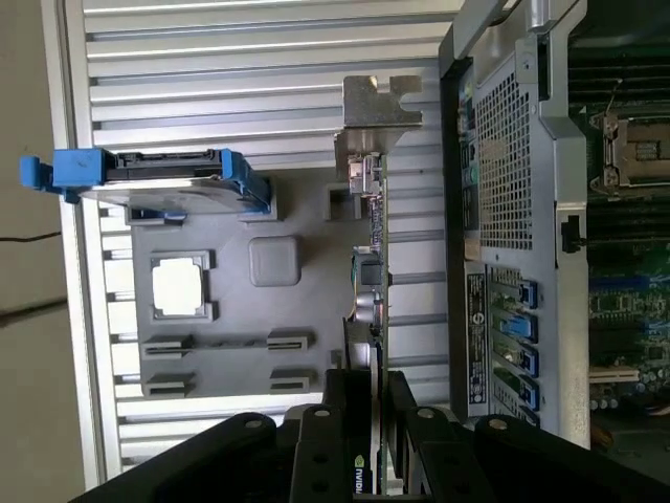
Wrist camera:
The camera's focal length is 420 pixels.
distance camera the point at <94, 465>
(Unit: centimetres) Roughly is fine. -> ~39 cm
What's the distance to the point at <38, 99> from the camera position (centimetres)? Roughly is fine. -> ~117 cm
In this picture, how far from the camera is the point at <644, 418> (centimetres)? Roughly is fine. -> ~35 cm
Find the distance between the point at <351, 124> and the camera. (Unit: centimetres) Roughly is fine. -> ~14 cm
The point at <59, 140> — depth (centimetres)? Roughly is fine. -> ~37 cm
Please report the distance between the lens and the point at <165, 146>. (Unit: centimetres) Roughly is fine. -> ~38 cm
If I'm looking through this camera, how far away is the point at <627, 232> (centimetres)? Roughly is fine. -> ~36 cm
